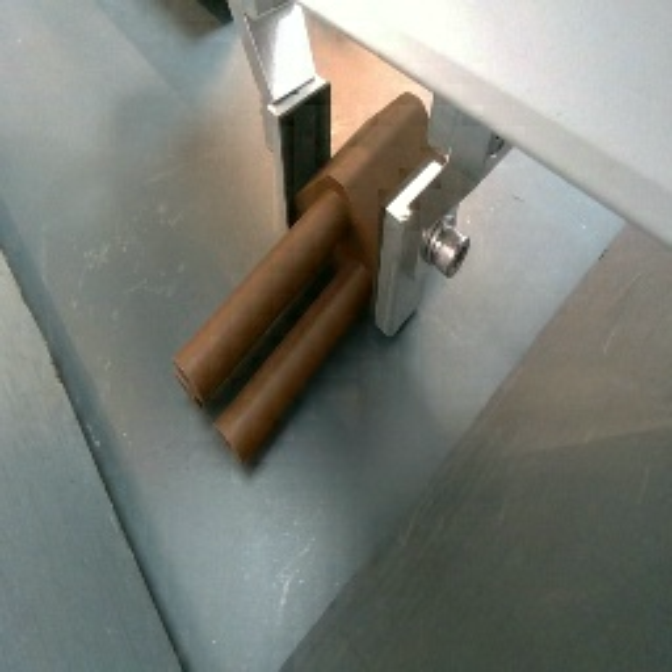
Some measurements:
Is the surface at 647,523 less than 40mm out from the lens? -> No.
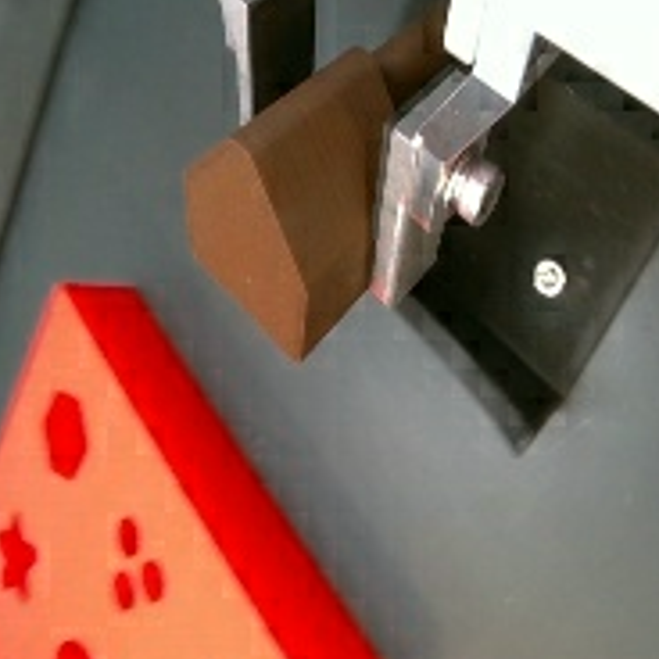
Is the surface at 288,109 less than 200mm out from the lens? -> Yes.
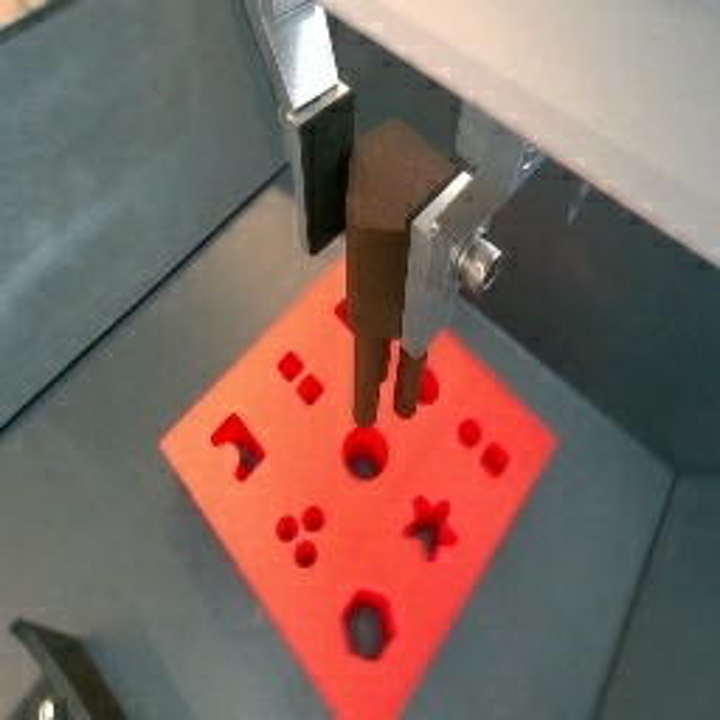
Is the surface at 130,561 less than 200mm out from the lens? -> No.
